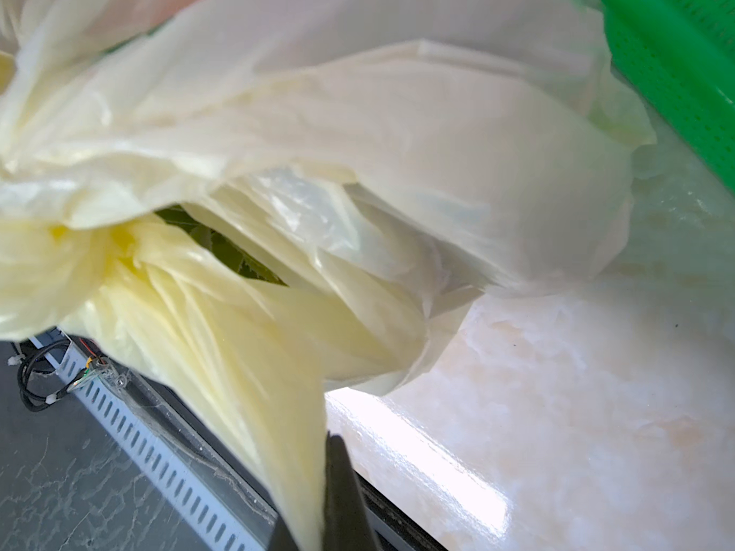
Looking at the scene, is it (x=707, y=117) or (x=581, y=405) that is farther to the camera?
(x=581, y=405)

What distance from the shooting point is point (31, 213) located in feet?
0.172

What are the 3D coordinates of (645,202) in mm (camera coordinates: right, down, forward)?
(188, -48, 275)

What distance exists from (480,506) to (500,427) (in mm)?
57

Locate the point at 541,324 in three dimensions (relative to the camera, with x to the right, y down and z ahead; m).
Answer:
(0.124, 0.032, 0.286)

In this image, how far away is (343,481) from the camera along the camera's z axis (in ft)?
0.250

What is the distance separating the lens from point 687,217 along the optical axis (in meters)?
0.270

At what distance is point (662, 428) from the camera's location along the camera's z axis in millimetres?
272

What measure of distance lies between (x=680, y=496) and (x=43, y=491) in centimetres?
58.6

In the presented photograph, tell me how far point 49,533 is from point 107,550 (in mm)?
88

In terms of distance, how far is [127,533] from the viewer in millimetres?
350

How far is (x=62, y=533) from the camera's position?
14.47 inches

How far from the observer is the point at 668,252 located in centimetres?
27.2

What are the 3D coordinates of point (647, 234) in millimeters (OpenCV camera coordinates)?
(188, -27, 274)

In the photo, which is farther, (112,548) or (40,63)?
(112,548)

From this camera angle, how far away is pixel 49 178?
1.99 inches

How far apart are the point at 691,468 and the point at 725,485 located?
0.057 ft

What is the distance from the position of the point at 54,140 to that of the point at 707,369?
0.350 metres

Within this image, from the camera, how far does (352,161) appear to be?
0.061 metres

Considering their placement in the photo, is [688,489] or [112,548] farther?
[112,548]

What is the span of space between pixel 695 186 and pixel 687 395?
0.128 metres

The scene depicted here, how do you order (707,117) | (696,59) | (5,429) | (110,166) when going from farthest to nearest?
(5,429), (707,117), (696,59), (110,166)

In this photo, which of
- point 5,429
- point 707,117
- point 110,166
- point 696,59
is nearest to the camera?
point 110,166
